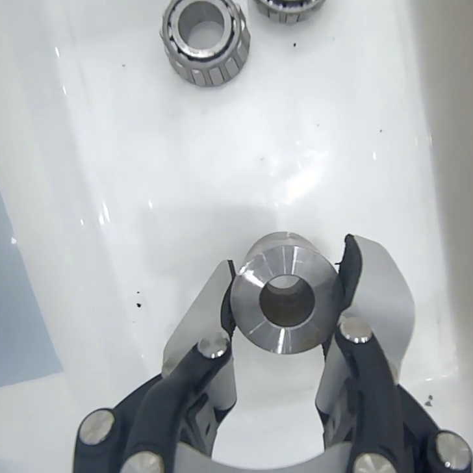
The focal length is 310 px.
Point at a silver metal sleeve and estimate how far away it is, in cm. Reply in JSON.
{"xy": [284, 312], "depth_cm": 10.9}
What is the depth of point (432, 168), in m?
0.148
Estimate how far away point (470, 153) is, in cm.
12.9
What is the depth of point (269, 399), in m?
0.172
